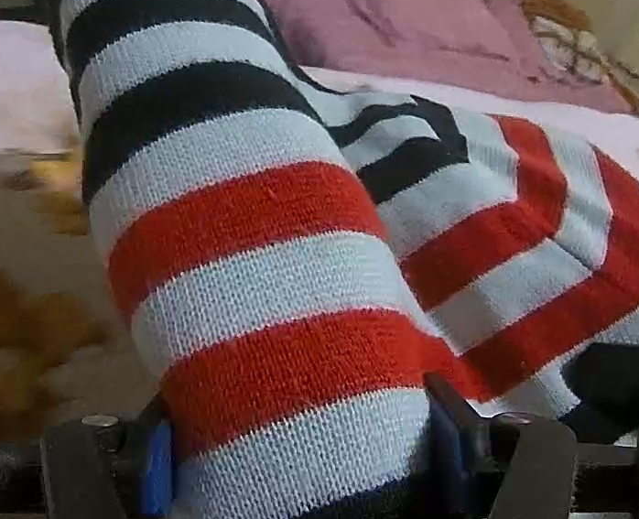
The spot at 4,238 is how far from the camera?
It's 27.8 cm away.
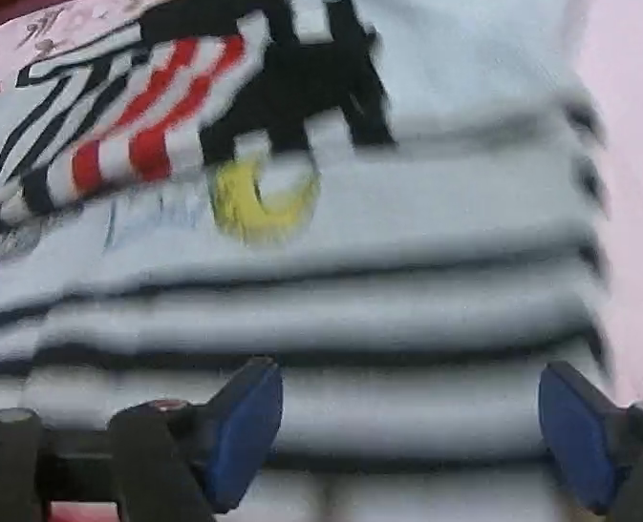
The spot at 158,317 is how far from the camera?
It's 27.3 cm away.
